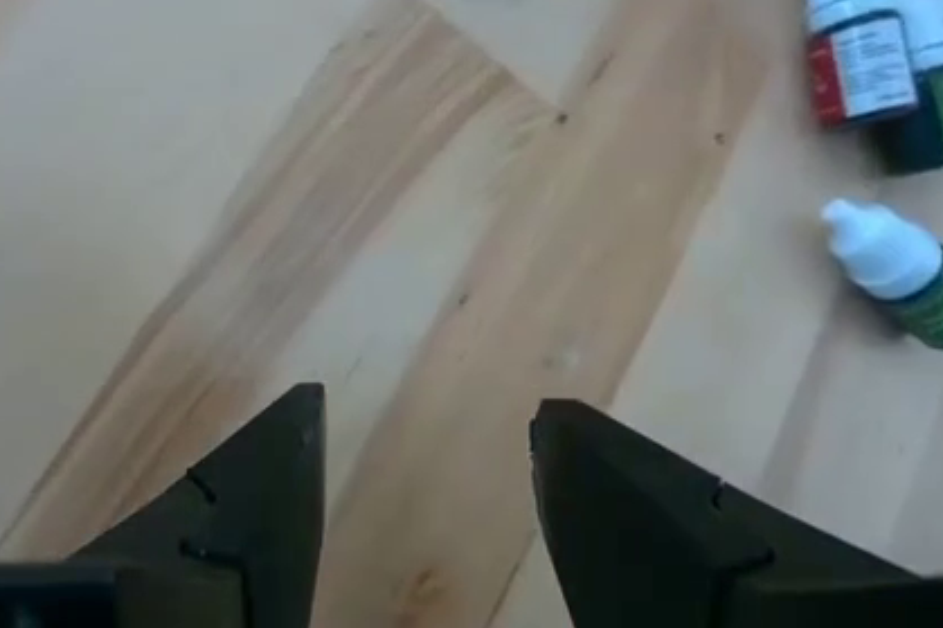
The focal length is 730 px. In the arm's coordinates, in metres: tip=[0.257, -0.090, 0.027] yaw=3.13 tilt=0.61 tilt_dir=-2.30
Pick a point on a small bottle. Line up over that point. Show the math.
Small bottle: at (928, 289)
Where the gripper would land: (371, 411)
Error right in the image ≈ 0.127 m
Error up in the image ≈ 0.025 m
Image right, in the arm's axes = (cos(yaw), sin(yaw)) = (cos(3.13), sin(3.13)) = (-1.000, 0.012)
Image up, in the arm's axes = (-sin(yaw), cos(yaw)) = (-0.012, -1.000)
Move = error right * image right + error up * image up = 0.127 * (-1.000, 0.012) + 0.025 * (-0.012, -1.000) = (-0.127, -0.023) m
Goal = tip + move = (0.257, -0.090) + (-0.127, -0.023) = (0.130, -0.113) m
Distance to move = sqrt((-0.127)^2 + (-0.023)^2) = 0.129 m
Already lined up (within 0.02 m)? 0.129 >= 0.02, so no
